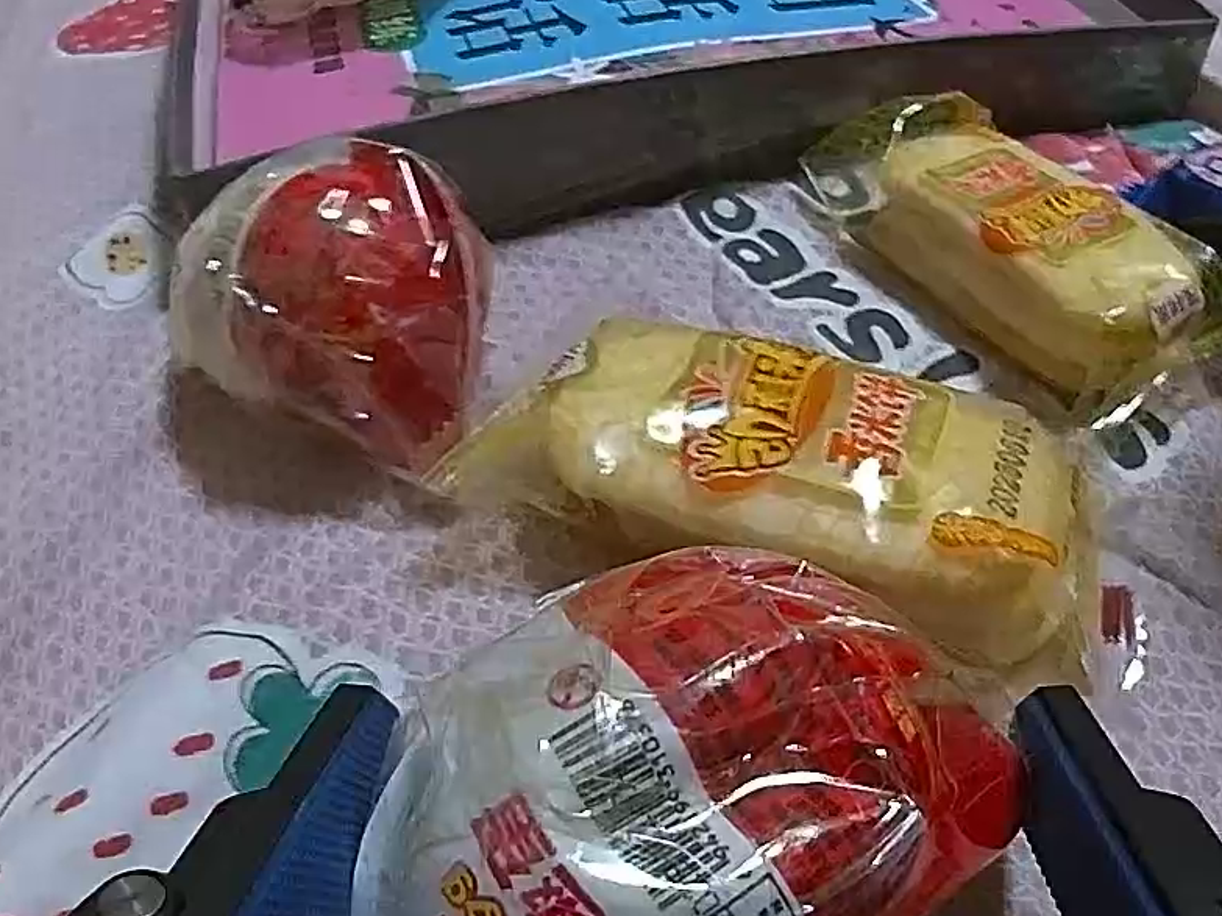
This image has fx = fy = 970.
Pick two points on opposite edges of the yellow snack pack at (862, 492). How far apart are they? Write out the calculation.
True size ≈ 8.8 cm
Edge pixels: (535, 387), (1093, 566)
Apparent size = √((1093 - 535)² + (566 - 387)²) = 586 px
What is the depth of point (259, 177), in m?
0.15
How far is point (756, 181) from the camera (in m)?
0.23
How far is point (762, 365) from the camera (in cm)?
14.8
